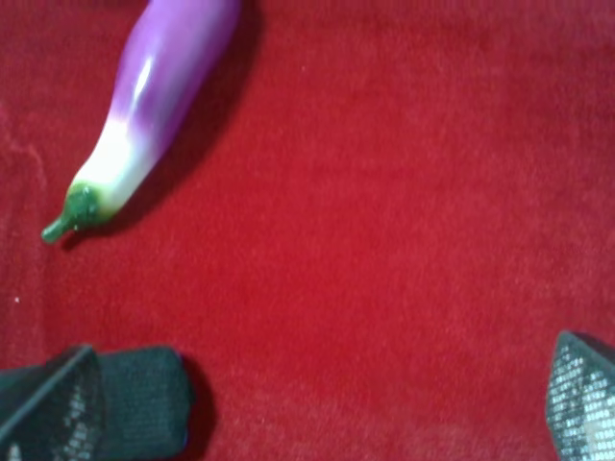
Estimate how far from the lens the point at (x=179, y=155) is.
Options: 155.4 centimeters | 319.7 centimeters | 75.5 centimeters | 36.7 centimeters
36.7 centimeters
please estimate depth for the point at (x=33, y=43)
Options: 38.8 centimeters | 19.0 centimeters
38.8 centimeters
Quick one: depth of the point at (x=170, y=87)?
Options: 33.7 centimeters | 49.7 centimeters
33.7 centimeters
From the camera, how far is the point at (x=187, y=203)?
Options: 35.9 centimeters | 25.1 centimeters
35.9 centimeters
Say the depth of the point at (x=8, y=357).
Options: 33.6 centimeters | 59.2 centimeters
33.6 centimeters
How far from the camera would you say the point at (x=24, y=128) is?
Options: 37.2 centimeters | 19.0 centimeters | 72.9 centimeters | 9.7 centimeters
37.2 centimeters
